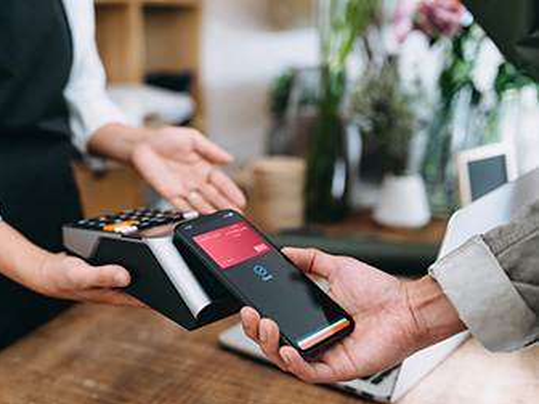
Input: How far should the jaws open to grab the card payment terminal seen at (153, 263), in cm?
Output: It's about 8.2 centimeters across.
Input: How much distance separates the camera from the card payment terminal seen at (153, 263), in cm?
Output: Roughly 70.4 centimeters from the viewpoint.
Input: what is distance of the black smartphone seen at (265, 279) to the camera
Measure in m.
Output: Roughly 0.706 meters.
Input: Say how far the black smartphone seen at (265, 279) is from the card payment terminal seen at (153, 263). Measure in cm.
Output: approx 9.3 centimeters
